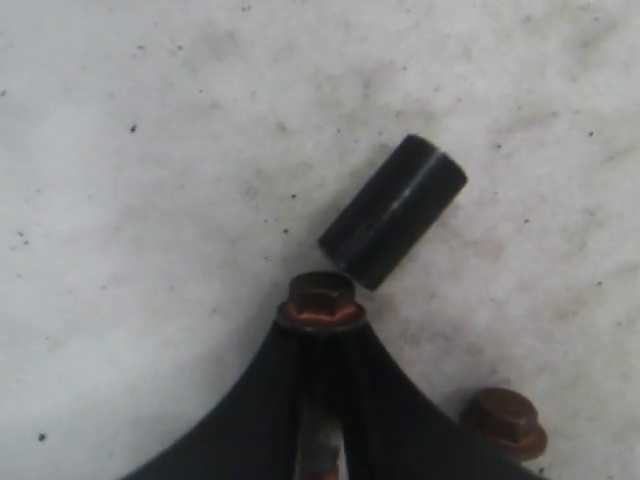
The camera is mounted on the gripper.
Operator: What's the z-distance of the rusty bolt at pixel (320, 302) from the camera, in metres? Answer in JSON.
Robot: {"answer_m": 0.105}
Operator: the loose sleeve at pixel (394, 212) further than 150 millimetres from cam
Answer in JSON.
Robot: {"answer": false}
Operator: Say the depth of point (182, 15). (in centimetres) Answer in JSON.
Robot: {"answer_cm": 10.9}
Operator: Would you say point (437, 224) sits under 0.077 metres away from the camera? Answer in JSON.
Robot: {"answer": false}
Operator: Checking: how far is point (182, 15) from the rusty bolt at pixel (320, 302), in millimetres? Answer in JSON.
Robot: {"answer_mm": 70}
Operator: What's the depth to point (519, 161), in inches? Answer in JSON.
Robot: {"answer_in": 4.9}
